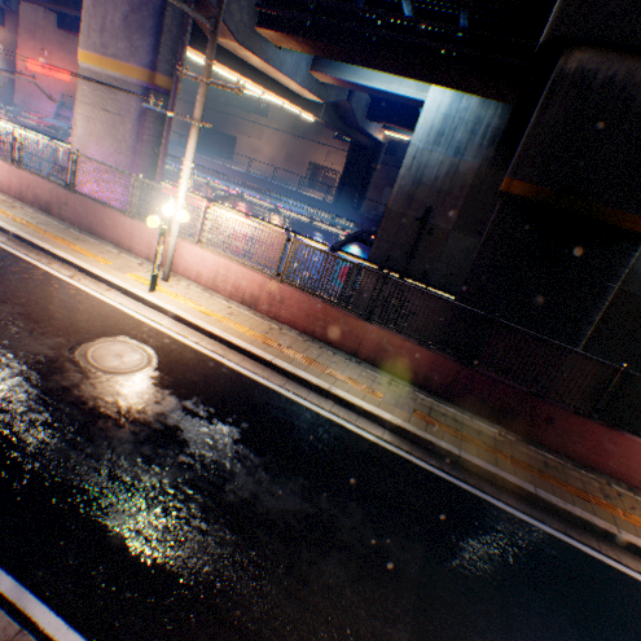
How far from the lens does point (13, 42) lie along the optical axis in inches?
1367

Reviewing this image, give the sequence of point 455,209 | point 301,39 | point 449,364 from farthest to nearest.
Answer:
point 455,209, point 301,39, point 449,364

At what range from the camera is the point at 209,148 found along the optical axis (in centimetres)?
6015

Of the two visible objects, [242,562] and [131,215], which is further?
[131,215]

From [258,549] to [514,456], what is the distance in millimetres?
5864

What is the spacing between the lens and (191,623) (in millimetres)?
4120

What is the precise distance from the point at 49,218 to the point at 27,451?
10.2 meters

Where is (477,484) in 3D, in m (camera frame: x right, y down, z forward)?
(2.78, 2.94, 7.73)

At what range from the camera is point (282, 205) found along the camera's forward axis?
29890 millimetres

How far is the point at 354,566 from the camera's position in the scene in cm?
534

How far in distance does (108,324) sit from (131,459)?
3913 mm

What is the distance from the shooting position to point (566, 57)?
891cm

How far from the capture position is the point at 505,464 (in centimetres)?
830

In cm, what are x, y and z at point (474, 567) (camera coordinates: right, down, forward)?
(211, 341, 599)

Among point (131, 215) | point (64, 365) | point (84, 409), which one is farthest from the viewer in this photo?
point (131, 215)

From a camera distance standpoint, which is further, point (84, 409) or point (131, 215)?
point (131, 215)

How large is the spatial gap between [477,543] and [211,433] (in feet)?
14.3

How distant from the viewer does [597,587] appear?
21.2ft

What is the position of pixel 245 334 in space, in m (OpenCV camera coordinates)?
(-1.80, 0.32, 9.69)

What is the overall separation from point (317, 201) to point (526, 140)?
2501 cm

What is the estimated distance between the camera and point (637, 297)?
17.7 m

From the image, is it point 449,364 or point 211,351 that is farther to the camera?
point 449,364

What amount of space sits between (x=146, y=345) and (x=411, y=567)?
6091mm
